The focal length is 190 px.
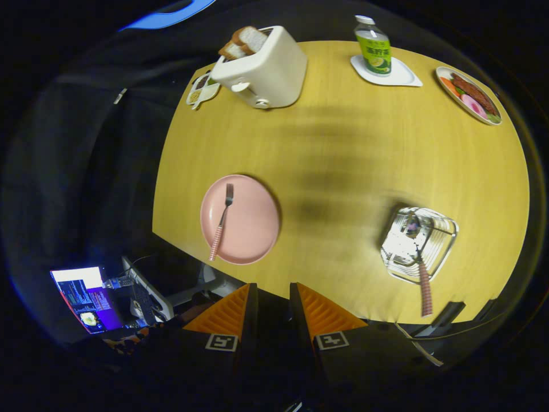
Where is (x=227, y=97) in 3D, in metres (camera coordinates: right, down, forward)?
(-0.135, -0.365, 0.449)

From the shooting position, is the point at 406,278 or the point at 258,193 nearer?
the point at 406,278

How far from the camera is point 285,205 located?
36.7 centimetres

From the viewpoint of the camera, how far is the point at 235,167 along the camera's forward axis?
42.3 centimetres

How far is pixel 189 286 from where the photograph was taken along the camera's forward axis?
4.021 ft

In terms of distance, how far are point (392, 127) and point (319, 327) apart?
1.182ft

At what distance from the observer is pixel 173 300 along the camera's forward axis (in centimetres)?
102.6

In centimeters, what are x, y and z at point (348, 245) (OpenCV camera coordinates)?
(13.3, 8.1, 31.1)

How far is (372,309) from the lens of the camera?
11.04 inches

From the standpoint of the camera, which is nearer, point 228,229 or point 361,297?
point 361,297

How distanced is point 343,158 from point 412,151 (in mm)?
133

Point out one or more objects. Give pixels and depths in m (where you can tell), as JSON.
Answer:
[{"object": "pink plate", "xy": [240, 220], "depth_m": 0.409}, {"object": "spoon", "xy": [424, 286]}, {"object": "wire cutlery holder", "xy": [420, 243]}]

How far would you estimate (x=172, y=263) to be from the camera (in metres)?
1.092

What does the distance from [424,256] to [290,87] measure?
0.435m

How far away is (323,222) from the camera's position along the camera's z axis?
0.332m

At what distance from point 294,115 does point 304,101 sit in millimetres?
48

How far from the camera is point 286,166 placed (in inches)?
14.40

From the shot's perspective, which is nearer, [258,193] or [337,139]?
[337,139]
